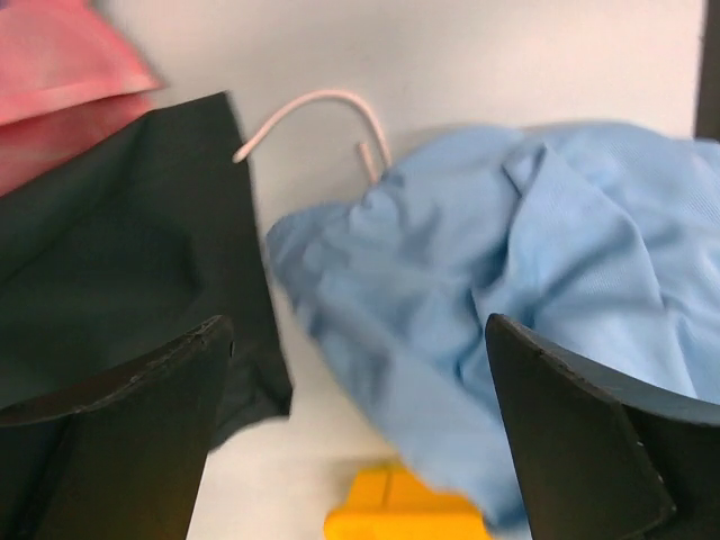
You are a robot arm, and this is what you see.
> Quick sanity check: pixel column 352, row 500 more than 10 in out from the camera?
yes
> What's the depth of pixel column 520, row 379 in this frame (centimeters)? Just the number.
11.8
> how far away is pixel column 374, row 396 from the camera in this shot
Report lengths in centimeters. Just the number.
24.9
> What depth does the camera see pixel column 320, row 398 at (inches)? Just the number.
14.6
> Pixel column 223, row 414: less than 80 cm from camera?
yes
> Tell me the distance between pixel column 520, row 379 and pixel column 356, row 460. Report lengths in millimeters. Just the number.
309
